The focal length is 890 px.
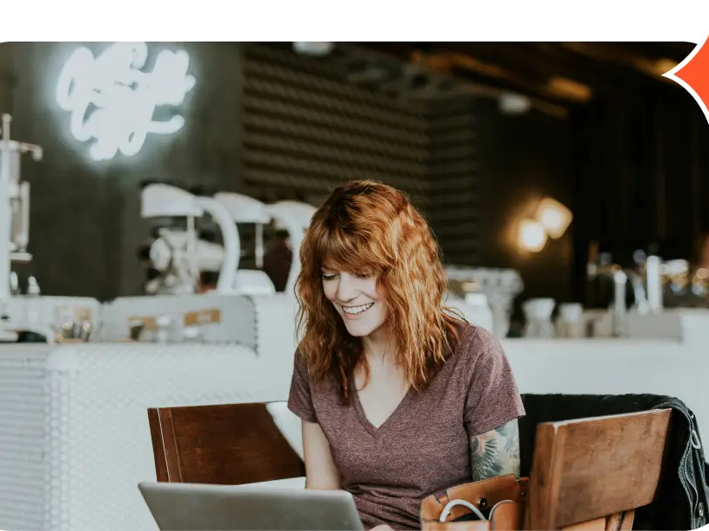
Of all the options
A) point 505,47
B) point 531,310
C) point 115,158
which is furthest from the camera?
point 505,47

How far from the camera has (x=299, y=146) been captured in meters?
7.51

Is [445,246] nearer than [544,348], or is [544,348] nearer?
[544,348]

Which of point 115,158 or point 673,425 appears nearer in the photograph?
point 673,425

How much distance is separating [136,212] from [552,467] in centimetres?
519

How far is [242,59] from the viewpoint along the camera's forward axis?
274 inches

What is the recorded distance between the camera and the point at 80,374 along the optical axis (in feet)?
6.53

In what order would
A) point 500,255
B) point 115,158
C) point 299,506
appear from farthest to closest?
point 500,255, point 115,158, point 299,506

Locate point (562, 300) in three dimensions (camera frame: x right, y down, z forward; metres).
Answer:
(2.22, 0.37, 9.43)

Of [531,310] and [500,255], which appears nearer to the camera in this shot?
[531,310]

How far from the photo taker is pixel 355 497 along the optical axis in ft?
6.01

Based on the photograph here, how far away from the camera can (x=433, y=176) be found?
9.12 m

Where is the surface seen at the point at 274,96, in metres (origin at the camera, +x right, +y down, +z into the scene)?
(-0.65, -1.38, 7.25)

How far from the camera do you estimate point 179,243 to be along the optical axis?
128 inches

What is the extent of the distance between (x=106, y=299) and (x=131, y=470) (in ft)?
13.0

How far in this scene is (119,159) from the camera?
604cm

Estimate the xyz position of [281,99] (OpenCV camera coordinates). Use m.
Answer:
(-0.60, -1.37, 7.32)

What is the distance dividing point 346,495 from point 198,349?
1.19m

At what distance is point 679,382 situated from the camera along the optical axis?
3.47 m

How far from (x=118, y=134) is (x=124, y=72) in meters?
0.52

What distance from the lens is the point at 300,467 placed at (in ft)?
6.57

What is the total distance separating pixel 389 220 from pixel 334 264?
0.14m

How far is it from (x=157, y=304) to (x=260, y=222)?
0.58 meters
